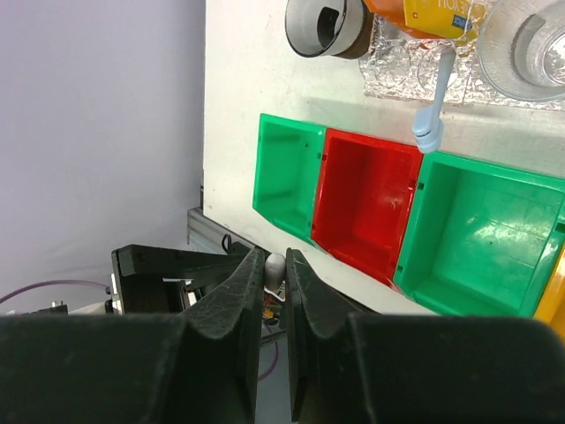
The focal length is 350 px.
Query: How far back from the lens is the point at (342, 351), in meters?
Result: I'd estimate 0.034 m.
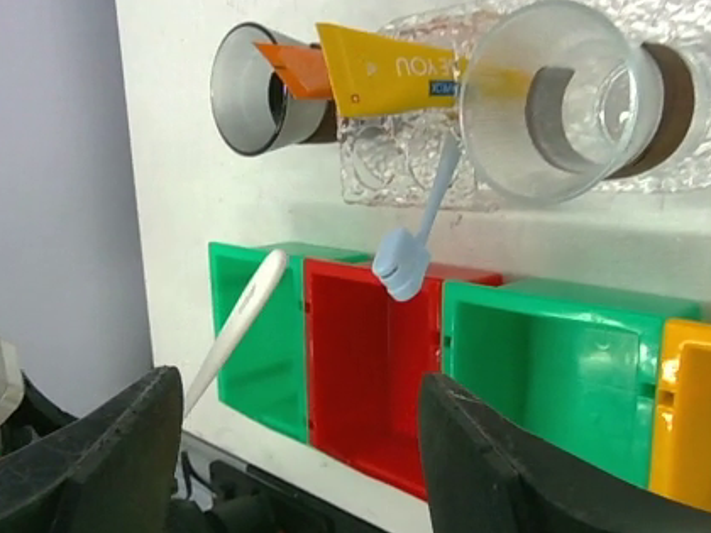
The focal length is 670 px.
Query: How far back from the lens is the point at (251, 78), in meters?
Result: I'd estimate 0.465 m.
